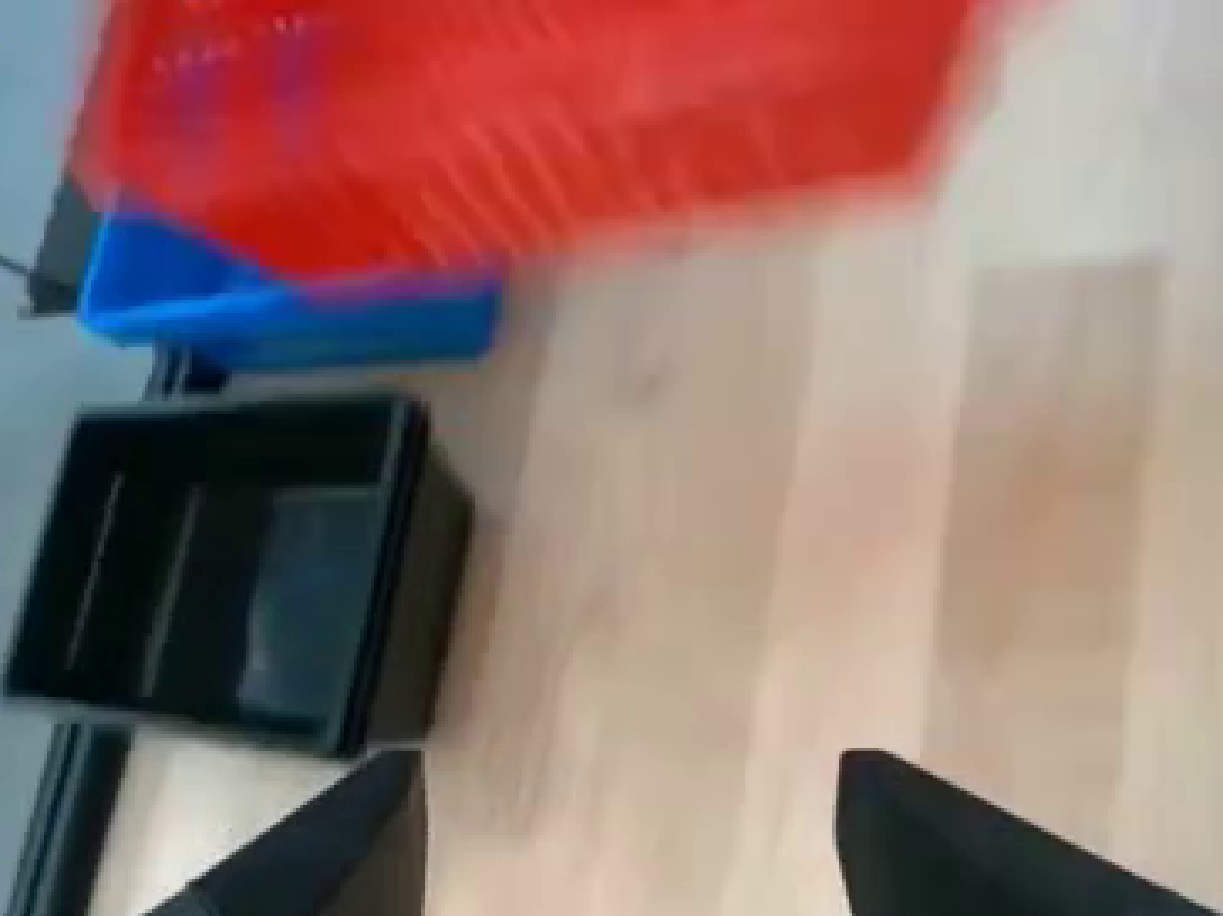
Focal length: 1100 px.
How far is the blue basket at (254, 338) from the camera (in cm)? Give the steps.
Real size ≈ 15.5 cm
Opposite edges: (88, 274), (489, 346)
Apparent size = √((489 − 88)² + (346 − 274)²) = 407 px
Distance from the camera = focal length × real size ÷ apparent size = 1100 × 15.5 ÷ 407 = 41.9 cm
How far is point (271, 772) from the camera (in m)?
0.400
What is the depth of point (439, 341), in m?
0.383
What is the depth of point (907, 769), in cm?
9.7
